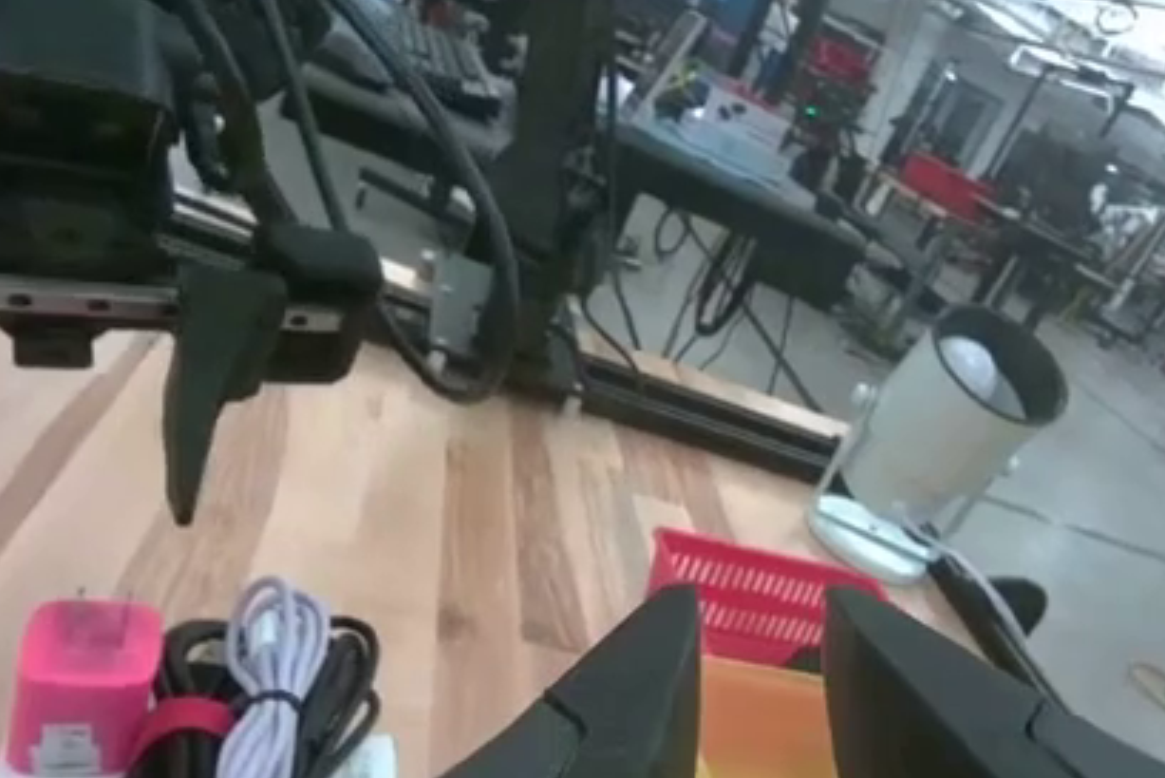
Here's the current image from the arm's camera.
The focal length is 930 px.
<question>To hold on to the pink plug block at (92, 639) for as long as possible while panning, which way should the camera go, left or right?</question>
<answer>left</answer>
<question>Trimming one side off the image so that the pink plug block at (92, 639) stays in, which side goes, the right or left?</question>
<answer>right</answer>
